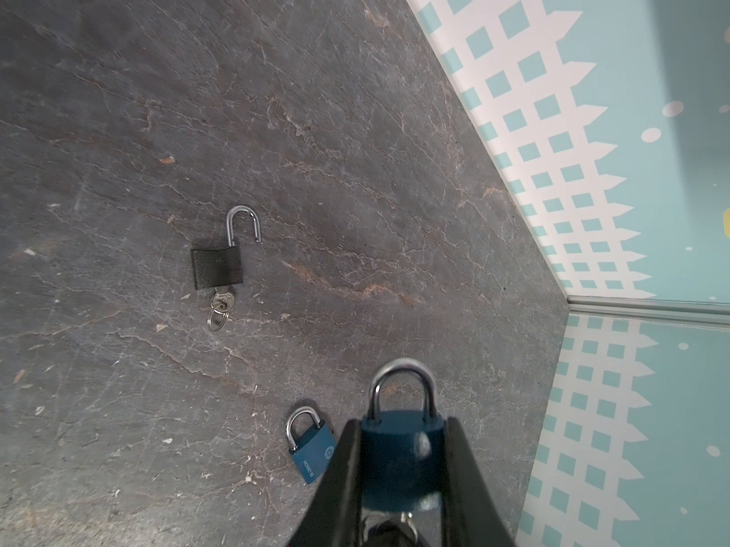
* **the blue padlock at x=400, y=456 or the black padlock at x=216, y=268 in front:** The blue padlock
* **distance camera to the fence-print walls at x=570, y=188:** 49.5 centimeters
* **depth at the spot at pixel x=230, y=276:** 24.9 centimeters
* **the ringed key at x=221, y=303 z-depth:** 25.2 centimeters
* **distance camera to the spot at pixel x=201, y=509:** 25.2 centimeters
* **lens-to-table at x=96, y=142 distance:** 21.4 centimeters
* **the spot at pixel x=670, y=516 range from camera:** 44.2 centimeters
